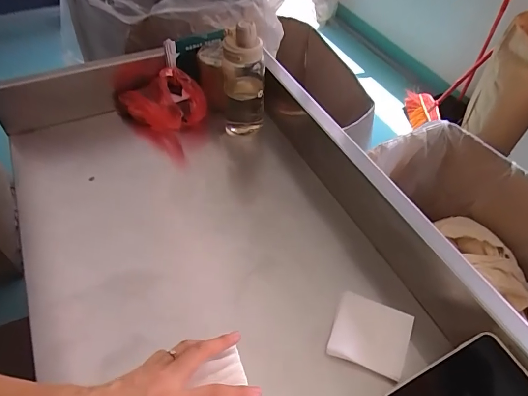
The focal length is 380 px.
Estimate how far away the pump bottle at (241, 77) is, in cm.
69.5
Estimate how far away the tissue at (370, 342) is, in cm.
49.8
